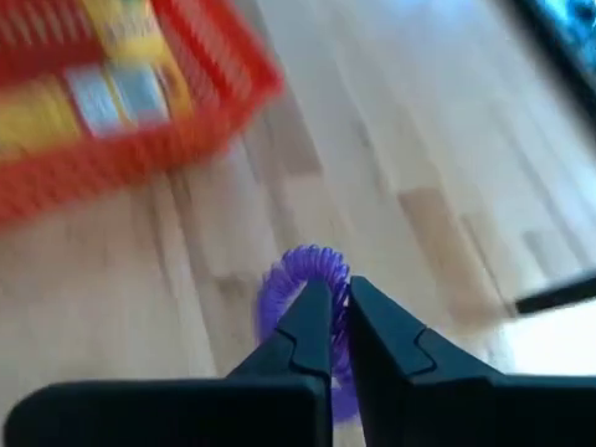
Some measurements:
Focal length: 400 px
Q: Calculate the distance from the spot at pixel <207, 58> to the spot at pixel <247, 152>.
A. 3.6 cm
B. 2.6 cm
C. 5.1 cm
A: C
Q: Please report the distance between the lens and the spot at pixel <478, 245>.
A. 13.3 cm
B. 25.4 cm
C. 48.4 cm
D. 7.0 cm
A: B
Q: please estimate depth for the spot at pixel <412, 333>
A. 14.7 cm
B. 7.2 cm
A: B
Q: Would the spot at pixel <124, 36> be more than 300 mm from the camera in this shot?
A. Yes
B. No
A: B
